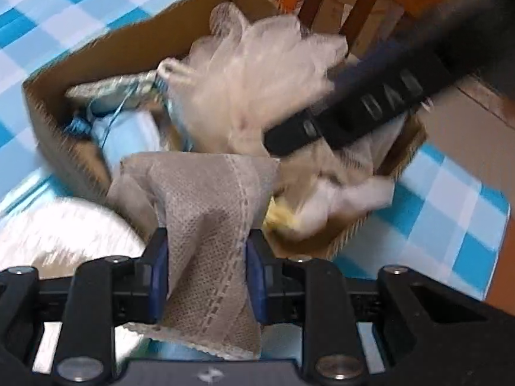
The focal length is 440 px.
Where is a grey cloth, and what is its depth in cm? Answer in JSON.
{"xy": [209, 211], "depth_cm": 14.7}
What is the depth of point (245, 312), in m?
0.137
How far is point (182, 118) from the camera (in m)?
0.341
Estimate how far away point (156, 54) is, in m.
0.434
